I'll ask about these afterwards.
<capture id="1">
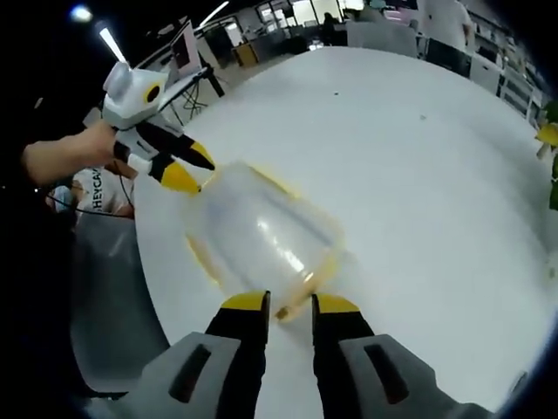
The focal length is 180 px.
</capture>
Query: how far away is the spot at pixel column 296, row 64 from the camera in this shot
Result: Roughly 59.8 centimetres.
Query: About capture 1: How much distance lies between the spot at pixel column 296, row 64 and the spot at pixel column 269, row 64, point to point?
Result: Roughly 384.0 centimetres.
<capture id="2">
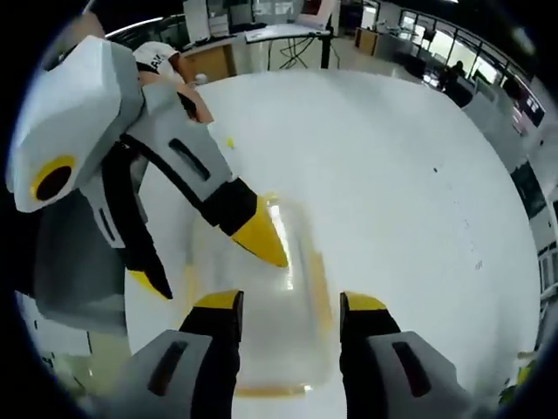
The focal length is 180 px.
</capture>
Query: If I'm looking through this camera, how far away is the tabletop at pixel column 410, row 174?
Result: Roughly 27.2 centimetres.
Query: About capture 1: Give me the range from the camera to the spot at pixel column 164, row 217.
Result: Roughly 34.2 centimetres.
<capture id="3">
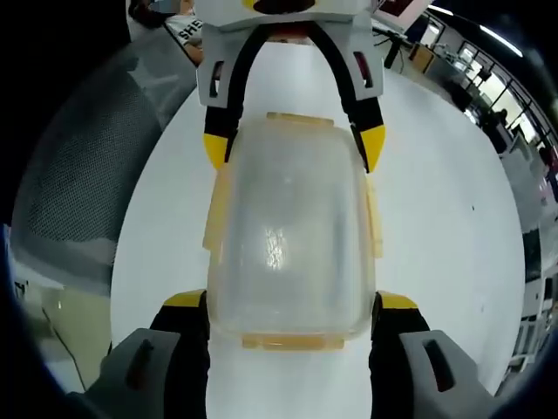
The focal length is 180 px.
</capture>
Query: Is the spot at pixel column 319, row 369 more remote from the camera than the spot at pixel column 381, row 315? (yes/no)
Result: Yes.
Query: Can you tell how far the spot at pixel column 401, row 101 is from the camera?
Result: Roughly 32.4 centimetres.
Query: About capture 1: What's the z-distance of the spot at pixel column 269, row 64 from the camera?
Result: Roughly 322.0 centimetres.
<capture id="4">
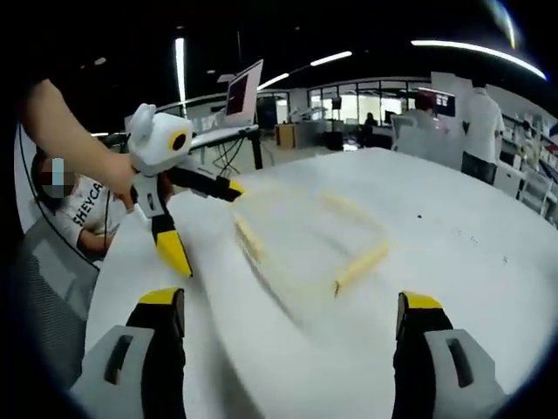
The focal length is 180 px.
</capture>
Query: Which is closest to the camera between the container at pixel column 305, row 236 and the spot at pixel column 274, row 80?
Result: The container at pixel column 305, row 236.
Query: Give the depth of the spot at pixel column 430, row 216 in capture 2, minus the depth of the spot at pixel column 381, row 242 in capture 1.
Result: 4.3 centimetres.
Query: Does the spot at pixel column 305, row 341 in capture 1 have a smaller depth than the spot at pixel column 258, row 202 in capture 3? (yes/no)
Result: No.
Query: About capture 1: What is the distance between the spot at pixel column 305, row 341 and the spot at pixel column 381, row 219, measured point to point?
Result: Roughly 16.7 centimetres.
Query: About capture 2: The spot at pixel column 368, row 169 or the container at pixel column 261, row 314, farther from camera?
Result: The spot at pixel column 368, row 169.
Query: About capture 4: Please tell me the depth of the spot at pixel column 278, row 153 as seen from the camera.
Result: Roughly 443.6 centimetres.
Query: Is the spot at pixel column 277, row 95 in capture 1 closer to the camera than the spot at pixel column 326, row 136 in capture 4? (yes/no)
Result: Yes.
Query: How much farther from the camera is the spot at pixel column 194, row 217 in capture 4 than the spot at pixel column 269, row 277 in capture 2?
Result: 15.9 centimetres.
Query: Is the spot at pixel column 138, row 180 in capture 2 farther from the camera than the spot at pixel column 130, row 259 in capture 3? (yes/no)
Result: Yes.
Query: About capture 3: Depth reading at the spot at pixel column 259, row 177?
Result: Roughly 13.1 centimetres.
